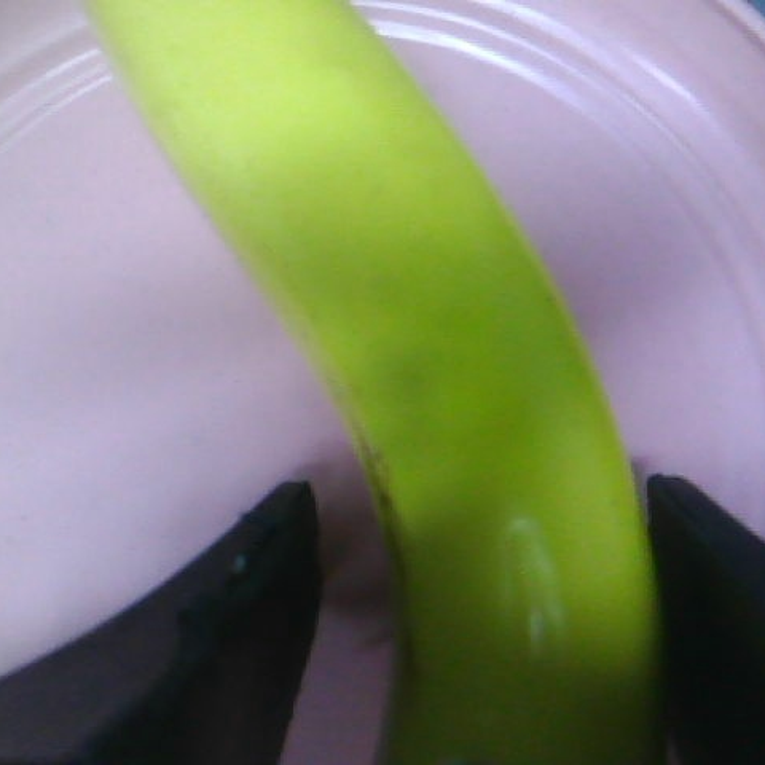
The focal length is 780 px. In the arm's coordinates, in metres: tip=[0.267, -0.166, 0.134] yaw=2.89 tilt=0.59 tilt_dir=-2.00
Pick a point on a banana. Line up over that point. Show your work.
Banana: pixel (448, 413)
Where the gripper would land: (477, 574)
Gap right in the picture: about -0.009 m
Gap up in the picture: about 0.019 m
Picture right, in the arm's axes = (cos(yaw), sin(yaw)) = (cos(2.89), sin(2.89)) = (-0.969, 0.249)
Picture up, in the arm's axes = (-sin(yaw), cos(yaw)) = (-0.249, -0.969)
Move = gap right * picture right + gap up * picture up = -0.009 * (-0.969, 0.249) + 0.019 * (-0.249, -0.969) = (0.004, -0.021) m
Target = tip + move = (0.267, -0.166) + (0.004, -0.021) = (0.271, -0.187) m
Length of the move = sqrt(0.004^2 + (-0.021)^2) = 0.021 m
Lined up to begin with (within 0.02 m)? 0.021 >= 0.02, so no
